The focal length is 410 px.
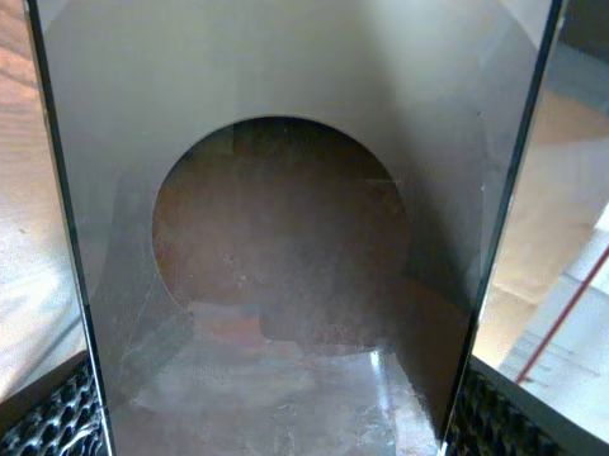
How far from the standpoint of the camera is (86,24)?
0.189ft

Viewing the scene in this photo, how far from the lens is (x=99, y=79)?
6.1 cm

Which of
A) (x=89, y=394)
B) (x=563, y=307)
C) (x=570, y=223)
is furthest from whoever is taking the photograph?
(x=563, y=307)

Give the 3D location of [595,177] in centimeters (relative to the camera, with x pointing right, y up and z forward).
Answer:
(59.7, 10.3, 88.2)

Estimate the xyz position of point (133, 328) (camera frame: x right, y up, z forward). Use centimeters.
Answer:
(-3.4, -2.0, 8.1)

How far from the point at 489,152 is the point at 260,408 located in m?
0.069

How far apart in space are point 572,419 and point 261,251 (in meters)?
3.798

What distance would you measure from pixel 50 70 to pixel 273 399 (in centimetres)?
7.6

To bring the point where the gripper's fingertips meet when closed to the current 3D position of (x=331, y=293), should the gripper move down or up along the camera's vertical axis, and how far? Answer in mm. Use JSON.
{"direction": "up", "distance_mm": 21}

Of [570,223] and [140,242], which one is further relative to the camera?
[570,223]

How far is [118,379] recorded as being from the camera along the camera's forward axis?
0.086 m

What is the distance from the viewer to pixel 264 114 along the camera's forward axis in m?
0.064

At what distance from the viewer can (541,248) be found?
3.003 feet

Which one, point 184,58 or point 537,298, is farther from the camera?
point 537,298

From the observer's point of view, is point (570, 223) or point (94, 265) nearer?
point (94, 265)

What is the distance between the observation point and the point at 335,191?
0.070 metres

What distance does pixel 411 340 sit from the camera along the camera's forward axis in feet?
0.274

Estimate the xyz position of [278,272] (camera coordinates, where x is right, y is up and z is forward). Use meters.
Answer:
(-0.005, -0.008, 0.077)

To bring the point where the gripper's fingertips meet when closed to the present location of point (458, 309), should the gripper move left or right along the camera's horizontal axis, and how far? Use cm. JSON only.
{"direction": "right", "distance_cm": 3.7}

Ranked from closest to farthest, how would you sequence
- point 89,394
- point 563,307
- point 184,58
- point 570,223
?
point 184,58 → point 89,394 → point 570,223 → point 563,307

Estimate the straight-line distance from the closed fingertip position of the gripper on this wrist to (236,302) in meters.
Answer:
0.026

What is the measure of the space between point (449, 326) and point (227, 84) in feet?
0.199

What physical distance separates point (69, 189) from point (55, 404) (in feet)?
0.132

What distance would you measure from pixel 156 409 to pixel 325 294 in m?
0.048

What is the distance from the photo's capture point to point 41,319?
0.415 metres

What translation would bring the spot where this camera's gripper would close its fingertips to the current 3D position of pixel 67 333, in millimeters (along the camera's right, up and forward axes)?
(-294, -101, 407)

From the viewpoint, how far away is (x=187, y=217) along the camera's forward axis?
7.1 centimetres
